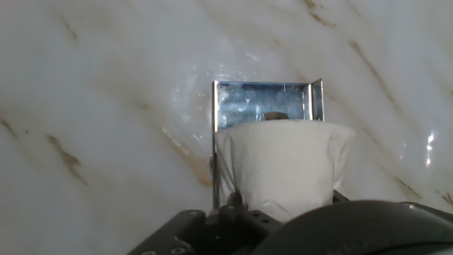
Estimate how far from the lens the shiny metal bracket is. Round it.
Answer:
30 cm.
